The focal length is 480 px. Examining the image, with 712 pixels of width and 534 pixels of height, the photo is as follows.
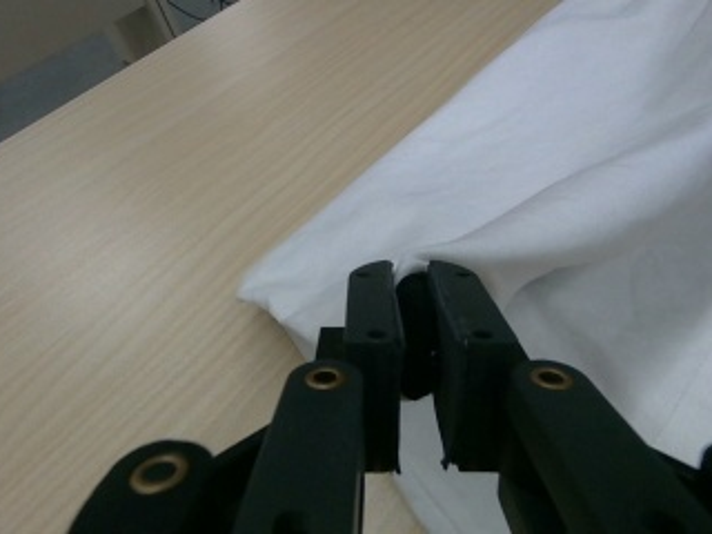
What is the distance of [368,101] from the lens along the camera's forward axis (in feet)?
1.079

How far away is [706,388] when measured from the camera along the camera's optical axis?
0.175 metres

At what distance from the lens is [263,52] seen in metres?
0.399

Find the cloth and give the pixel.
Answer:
(608,190)

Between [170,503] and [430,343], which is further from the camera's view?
[430,343]

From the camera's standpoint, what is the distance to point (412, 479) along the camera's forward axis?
0.577 feet

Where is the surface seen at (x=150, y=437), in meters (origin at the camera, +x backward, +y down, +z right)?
(-0.205, 0.072, -0.087)

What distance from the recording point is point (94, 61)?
2048mm

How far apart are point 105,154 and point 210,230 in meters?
0.131

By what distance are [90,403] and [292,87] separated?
0.814 ft

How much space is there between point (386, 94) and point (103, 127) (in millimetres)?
215

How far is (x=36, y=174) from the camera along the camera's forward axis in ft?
1.136

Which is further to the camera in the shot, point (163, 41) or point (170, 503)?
point (163, 41)

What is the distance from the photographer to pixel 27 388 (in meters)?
0.231

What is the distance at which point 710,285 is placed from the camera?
19.8cm

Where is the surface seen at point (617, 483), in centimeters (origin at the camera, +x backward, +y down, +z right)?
(-5.1, 2.3, 2.8)

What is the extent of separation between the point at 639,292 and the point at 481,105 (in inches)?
5.26

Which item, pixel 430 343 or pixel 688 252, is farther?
pixel 688 252
